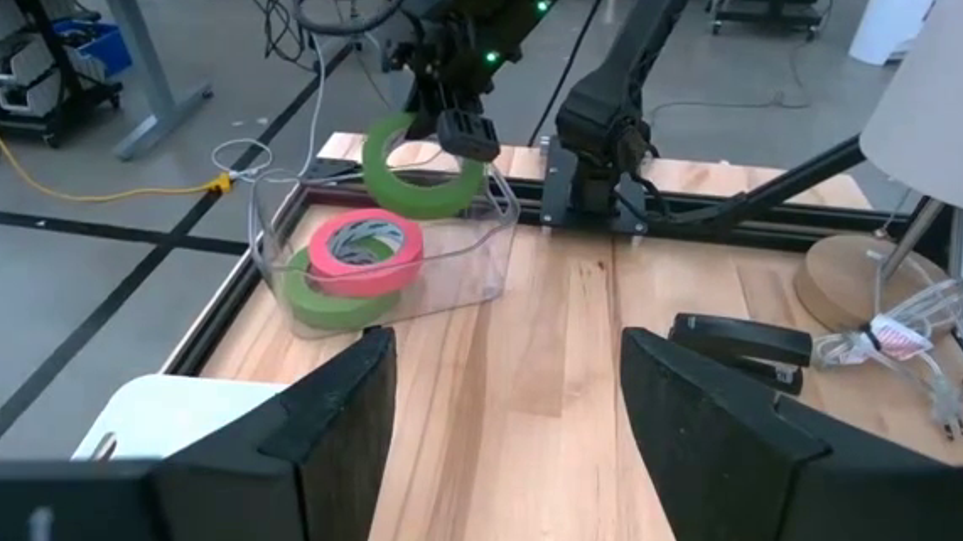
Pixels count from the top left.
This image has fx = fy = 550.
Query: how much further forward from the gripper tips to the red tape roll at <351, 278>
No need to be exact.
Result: 39 cm
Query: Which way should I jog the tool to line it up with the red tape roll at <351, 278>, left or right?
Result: left
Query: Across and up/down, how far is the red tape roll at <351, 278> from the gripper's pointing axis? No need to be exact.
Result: left by 12 cm, down by 14 cm
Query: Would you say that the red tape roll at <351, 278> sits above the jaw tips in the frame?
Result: yes
